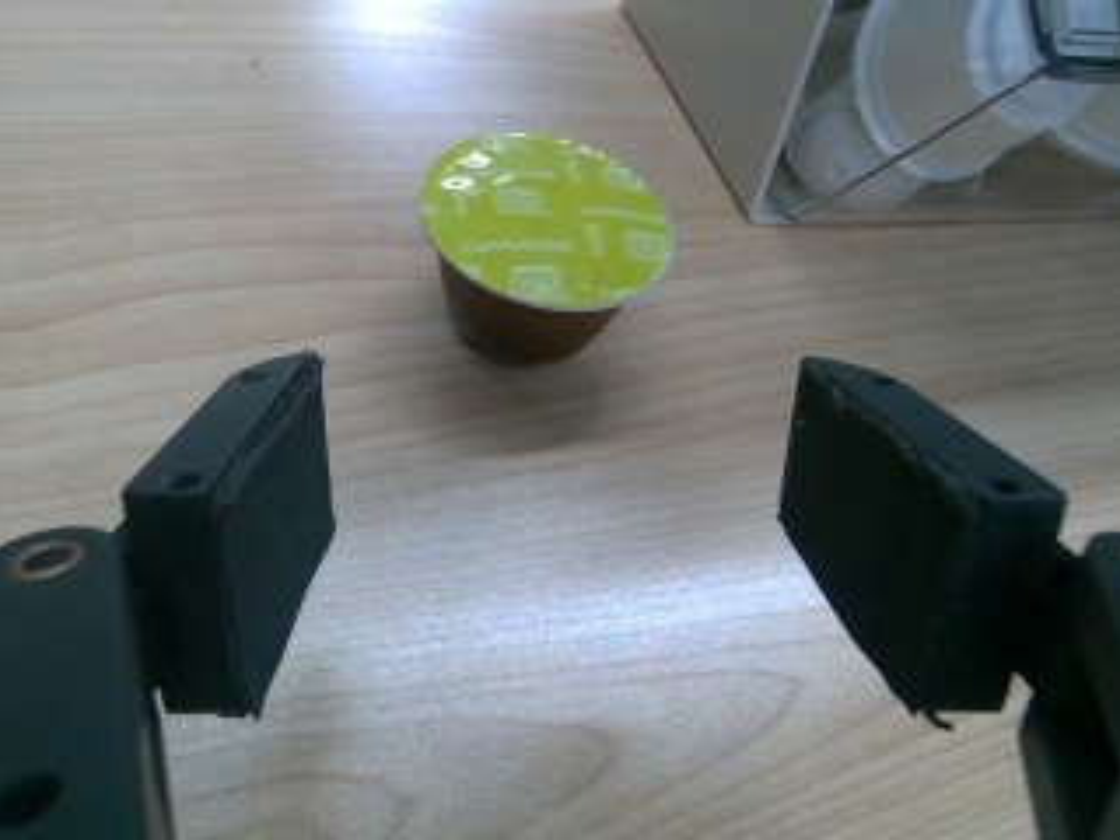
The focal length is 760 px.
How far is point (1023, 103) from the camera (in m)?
0.164
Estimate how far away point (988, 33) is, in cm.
15.3
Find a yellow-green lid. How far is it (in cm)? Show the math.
Location: (544, 218)
Endpoints: (424, 181), (667, 262)
Size in pixels = √((667 − 424)² + (262 − 181)²) = 256 px
True size ≈ 5.2 cm
Depth = focal length × true size / size in pixels = 760 × 5.2 / 256 = 15.4 cm
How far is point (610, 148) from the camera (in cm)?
23.5
